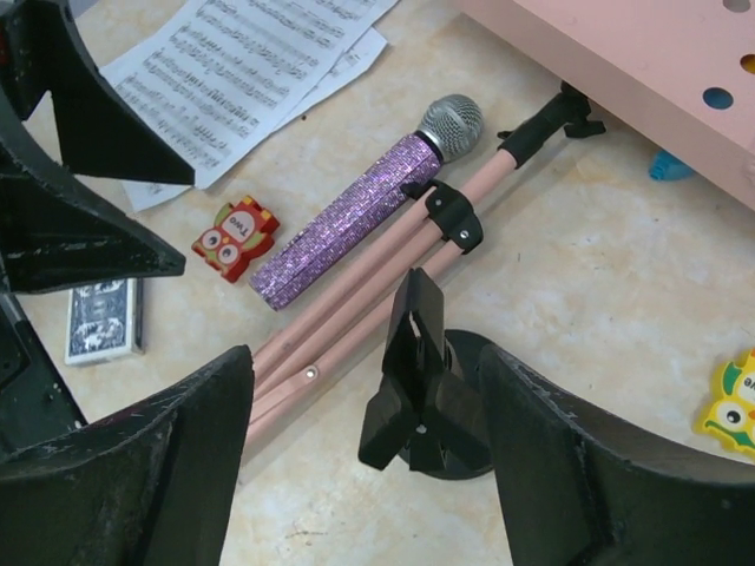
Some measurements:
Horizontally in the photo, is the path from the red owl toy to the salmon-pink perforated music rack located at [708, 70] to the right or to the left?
Right.

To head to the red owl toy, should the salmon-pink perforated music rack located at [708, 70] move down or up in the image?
Down.

